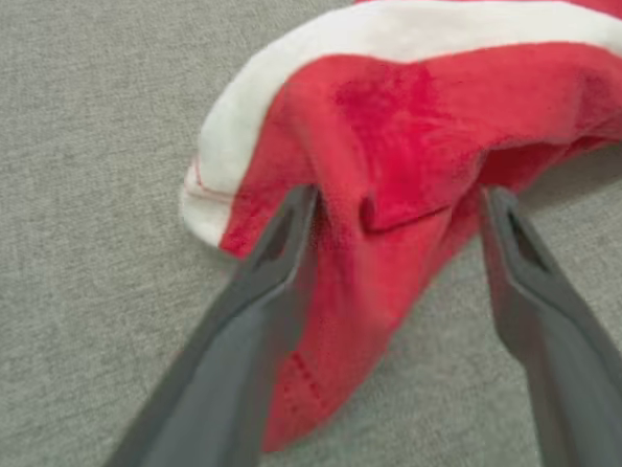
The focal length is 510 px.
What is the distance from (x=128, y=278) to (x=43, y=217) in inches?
1.23

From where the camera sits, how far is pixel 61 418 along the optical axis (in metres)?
0.12

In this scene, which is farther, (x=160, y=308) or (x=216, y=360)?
(x=160, y=308)

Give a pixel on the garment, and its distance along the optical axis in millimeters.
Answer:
[386,232], 107 millimeters

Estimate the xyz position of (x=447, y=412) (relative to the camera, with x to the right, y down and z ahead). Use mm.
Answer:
(33, 42, 123)

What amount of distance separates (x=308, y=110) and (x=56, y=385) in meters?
0.08

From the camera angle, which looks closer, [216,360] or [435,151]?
[216,360]

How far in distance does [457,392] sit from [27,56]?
0.18m

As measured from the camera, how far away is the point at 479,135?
0.10m

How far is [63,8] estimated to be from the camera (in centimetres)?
20.1

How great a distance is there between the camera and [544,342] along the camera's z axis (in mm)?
70

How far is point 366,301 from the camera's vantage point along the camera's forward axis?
0.338ft

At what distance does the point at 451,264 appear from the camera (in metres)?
0.14

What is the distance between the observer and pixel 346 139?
105mm

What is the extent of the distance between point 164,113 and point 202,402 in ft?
0.40

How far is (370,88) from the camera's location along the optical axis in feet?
0.35

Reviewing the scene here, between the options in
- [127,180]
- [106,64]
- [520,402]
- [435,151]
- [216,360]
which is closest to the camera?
[216,360]

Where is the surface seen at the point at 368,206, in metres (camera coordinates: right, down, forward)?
(0.012, -0.006, 0.105)
